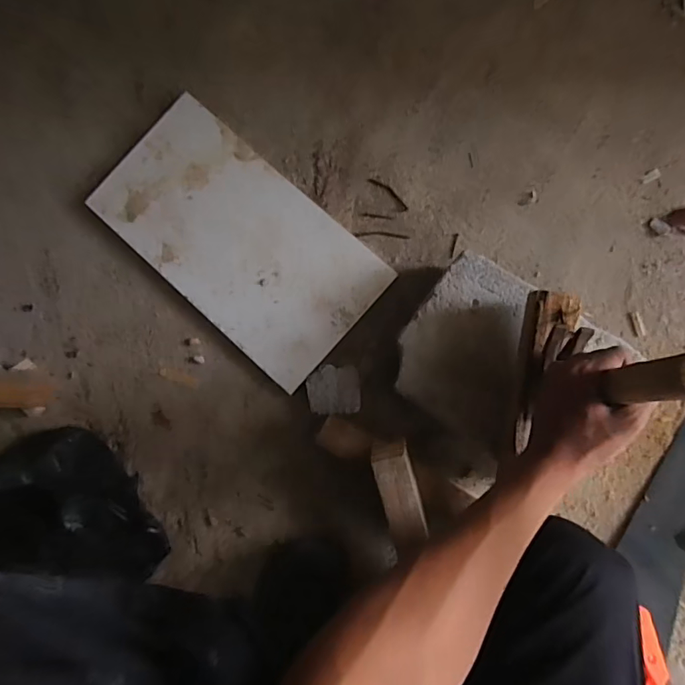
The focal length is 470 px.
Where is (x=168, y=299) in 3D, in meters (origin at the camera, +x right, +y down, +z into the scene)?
(-0.249, -0.062, 0.677)

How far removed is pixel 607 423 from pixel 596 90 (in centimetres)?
52.4

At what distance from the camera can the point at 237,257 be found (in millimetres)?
660

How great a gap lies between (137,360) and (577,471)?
56.3 cm

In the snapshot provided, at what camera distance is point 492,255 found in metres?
0.65

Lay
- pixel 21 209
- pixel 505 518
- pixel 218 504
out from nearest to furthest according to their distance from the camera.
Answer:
1. pixel 505 518
2. pixel 218 504
3. pixel 21 209

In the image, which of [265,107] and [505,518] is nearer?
[505,518]

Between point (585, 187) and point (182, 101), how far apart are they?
59.5 centimetres

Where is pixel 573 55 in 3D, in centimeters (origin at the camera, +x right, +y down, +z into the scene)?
(32.5, -40.4, 66.6)

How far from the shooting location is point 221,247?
666 mm

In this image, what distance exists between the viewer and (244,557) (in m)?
0.62

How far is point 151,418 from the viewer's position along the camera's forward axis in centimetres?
65.7

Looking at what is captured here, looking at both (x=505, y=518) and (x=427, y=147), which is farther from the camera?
(x=427, y=147)

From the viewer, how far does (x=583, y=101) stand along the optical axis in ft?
2.15

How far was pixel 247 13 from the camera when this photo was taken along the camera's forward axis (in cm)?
71.0

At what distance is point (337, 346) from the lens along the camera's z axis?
64.1 cm

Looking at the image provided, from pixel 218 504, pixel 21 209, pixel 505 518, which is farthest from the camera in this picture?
pixel 21 209

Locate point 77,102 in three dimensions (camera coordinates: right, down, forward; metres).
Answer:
(-0.403, -0.366, 0.721)

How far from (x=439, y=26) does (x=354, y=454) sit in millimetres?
628

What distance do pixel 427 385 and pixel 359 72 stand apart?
0.47 meters

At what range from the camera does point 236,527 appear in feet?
2.08

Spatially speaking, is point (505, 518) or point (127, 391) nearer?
point (505, 518)

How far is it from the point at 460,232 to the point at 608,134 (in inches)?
9.57
